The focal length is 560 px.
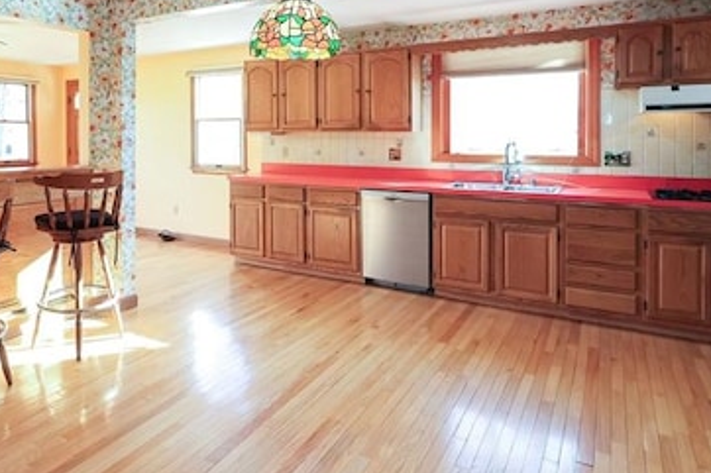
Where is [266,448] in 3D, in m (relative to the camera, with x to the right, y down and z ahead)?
(-0.38, 0.86, 2.36)

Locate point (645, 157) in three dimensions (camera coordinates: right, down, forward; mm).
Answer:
(2118, -615, 4518)

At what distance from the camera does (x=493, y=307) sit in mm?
4491

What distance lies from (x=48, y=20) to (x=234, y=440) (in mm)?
2880

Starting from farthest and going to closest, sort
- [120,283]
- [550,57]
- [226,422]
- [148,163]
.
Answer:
[148,163] > [550,57] > [120,283] > [226,422]

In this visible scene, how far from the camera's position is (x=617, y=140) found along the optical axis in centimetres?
458

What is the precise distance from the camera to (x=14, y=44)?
213 inches

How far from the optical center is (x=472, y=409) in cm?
284

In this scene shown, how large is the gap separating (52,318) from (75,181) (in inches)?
50.0

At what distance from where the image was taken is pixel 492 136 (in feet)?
16.4

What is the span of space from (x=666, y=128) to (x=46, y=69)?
727 centimetres

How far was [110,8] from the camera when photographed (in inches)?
145

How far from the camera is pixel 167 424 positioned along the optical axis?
8.09 ft

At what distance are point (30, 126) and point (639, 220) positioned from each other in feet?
23.4

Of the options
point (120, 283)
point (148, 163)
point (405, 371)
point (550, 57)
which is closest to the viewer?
point (405, 371)

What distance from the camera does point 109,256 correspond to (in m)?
3.90

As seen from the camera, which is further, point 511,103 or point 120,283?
point 511,103

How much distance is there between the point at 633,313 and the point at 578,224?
652mm

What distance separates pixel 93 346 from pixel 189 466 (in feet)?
4.62

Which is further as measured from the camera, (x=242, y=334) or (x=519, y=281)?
(x=519, y=281)

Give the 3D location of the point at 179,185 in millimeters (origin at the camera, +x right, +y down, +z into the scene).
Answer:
(-2158, -620, 6529)

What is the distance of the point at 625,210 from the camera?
4.02 meters

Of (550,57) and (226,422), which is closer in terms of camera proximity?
(226,422)
